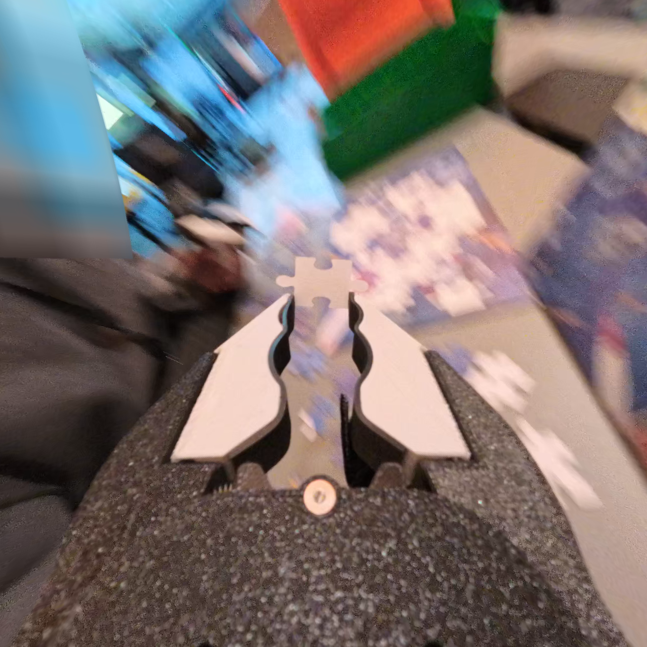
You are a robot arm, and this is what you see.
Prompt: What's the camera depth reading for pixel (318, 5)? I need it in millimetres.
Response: 523

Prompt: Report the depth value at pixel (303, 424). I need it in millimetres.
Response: 274

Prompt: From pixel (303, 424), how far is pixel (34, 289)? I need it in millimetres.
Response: 367

